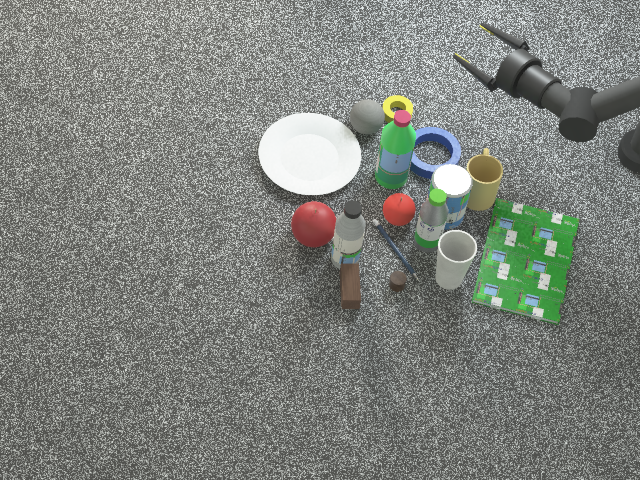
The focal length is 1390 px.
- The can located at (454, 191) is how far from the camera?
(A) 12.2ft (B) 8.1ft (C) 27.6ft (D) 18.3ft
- B
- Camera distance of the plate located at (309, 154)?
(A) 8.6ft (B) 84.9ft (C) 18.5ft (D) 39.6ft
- A
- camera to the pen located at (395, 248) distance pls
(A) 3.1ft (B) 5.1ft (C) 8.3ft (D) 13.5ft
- C
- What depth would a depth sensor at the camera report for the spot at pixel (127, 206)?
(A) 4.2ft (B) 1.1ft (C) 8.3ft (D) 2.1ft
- C
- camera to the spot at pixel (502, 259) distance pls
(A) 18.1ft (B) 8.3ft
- B
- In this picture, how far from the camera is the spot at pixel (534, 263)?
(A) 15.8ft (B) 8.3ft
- B
